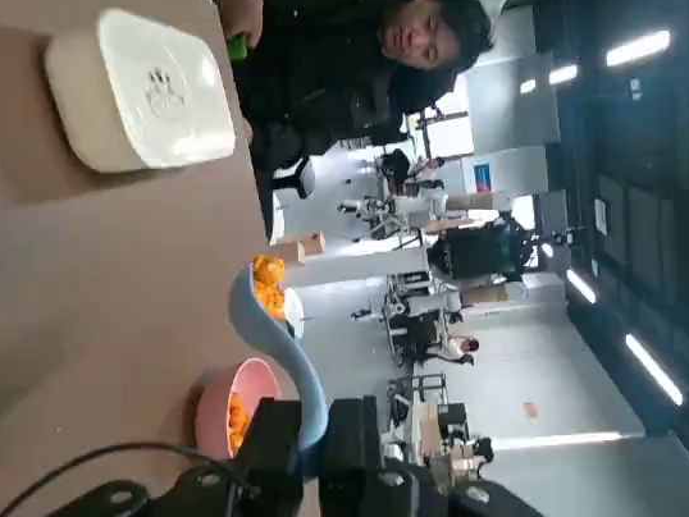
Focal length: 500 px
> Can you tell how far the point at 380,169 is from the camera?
~694.3 cm
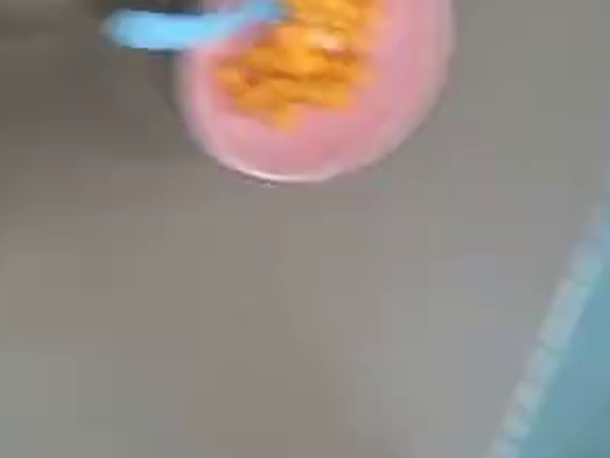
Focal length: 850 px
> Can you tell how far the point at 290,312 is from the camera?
~60.2 cm
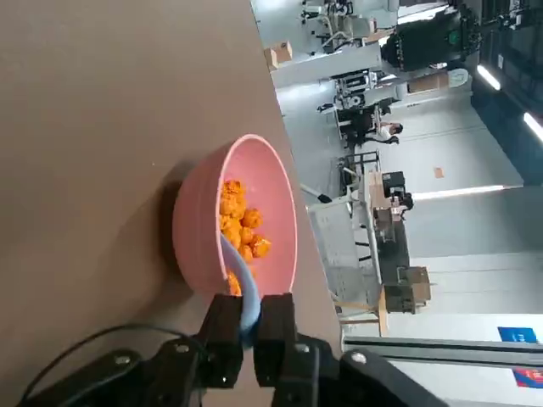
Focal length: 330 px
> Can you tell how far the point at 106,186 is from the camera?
~17.7 cm
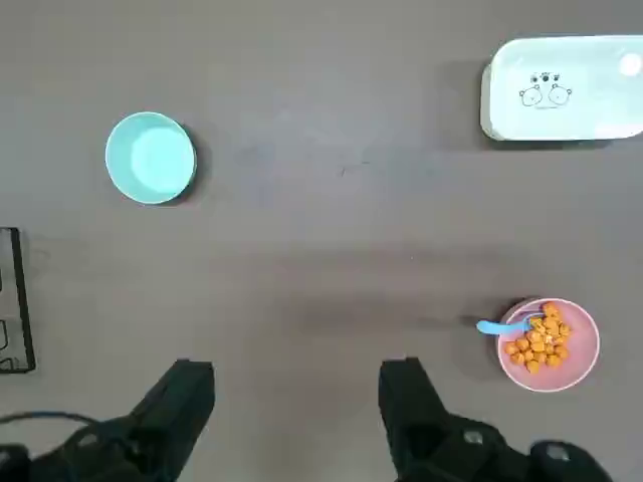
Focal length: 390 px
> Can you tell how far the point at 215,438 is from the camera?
~61.8 cm
